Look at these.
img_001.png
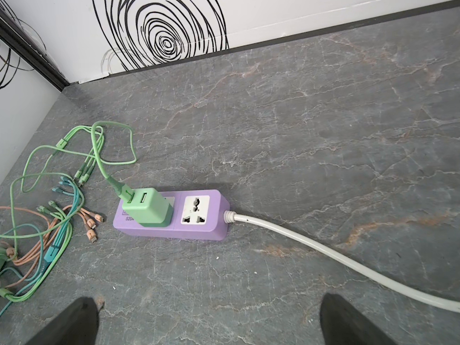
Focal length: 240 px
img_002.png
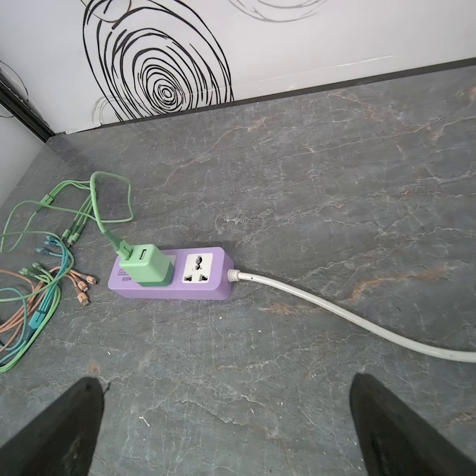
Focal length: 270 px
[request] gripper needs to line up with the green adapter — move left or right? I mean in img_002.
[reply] Left.
